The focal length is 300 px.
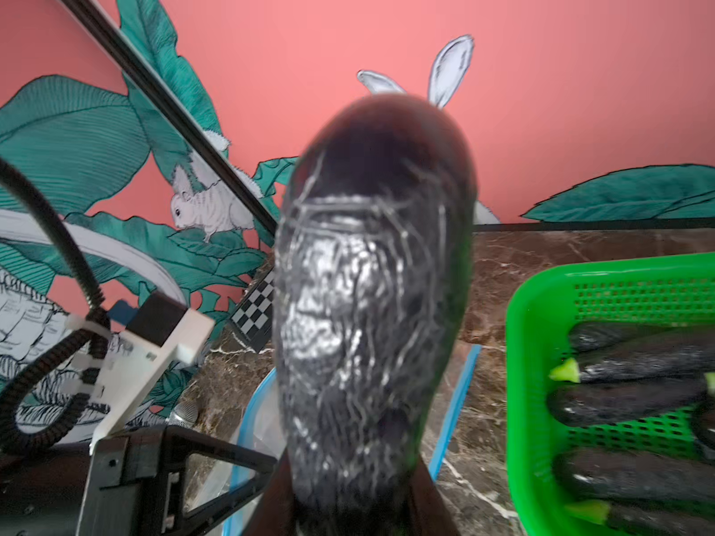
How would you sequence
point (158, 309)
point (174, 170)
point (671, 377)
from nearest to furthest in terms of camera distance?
point (158, 309), point (671, 377), point (174, 170)

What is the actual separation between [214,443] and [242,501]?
3.9cm

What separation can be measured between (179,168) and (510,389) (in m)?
0.767

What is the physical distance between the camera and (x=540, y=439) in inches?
11.62

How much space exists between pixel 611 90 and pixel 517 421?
14.24 inches

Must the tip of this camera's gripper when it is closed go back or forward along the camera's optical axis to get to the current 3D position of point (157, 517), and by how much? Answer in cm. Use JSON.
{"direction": "forward", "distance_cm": 5.4}

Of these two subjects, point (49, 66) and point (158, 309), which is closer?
point (158, 309)

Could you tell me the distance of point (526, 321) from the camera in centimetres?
33.8

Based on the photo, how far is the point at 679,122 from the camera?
0.357 metres

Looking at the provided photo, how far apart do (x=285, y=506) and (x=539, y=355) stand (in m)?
0.368

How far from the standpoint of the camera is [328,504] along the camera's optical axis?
0.060m

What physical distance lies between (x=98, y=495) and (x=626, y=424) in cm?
43.7

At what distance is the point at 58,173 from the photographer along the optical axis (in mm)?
529

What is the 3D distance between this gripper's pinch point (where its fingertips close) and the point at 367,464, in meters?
0.039

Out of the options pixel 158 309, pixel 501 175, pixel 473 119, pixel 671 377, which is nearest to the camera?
pixel 158 309

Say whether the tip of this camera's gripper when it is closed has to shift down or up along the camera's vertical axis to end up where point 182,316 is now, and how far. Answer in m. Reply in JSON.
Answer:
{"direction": "up", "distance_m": 0.023}

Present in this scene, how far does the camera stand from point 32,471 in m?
0.138

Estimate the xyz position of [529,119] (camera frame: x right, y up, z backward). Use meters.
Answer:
(0.229, 0.186, -0.418)

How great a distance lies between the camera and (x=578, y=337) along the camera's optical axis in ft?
1.144

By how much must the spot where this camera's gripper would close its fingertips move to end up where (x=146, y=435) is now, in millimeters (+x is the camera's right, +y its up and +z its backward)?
(-106, -28, -55)

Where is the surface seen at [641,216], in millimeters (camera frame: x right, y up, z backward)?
(408, 69, -451)

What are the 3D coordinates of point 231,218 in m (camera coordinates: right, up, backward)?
(-0.344, 0.123, -0.803)

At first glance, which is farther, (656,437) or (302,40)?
(302,40)

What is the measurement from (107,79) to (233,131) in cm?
24.2

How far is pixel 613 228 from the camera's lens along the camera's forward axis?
1.496 feet

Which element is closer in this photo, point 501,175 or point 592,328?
point 592,328

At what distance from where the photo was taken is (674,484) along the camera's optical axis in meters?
0.256
